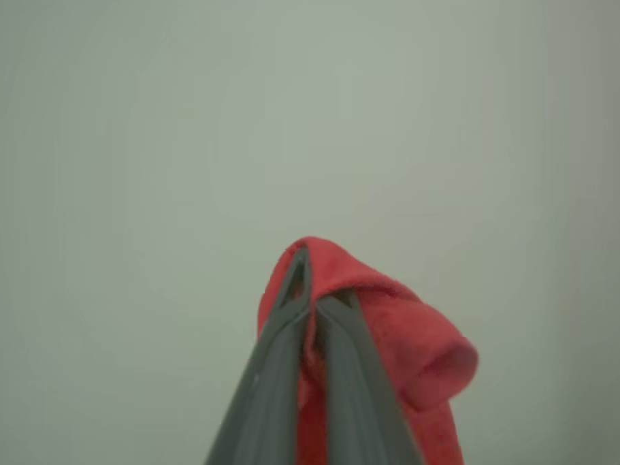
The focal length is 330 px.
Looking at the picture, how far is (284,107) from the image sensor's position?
453 mm

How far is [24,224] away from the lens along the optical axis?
1.202ft

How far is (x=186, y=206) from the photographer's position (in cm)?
42.0

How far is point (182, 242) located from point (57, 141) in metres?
0.184

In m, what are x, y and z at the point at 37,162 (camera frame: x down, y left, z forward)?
(-0.082, 0.316, 0.374)

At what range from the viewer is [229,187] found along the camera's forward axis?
0.433 m

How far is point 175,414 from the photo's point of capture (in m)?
0.407

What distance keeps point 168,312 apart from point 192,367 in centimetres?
8.0

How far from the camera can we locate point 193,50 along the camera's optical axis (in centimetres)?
42.3

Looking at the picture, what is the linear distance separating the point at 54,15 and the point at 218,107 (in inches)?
8.41

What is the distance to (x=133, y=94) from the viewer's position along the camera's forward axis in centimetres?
40.5

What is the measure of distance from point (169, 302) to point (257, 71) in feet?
1.064

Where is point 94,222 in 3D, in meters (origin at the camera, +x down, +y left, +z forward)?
(-0.012, 0.259, 0.390)

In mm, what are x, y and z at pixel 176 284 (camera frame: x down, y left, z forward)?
(67, 170, 415)

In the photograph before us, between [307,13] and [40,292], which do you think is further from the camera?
[307,13]

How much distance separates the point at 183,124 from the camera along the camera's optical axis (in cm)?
41.9

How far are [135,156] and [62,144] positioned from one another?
8.2cm

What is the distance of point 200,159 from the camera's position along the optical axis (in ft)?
1.391

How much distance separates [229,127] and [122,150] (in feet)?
0.437

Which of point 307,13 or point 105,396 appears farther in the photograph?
point 307,13
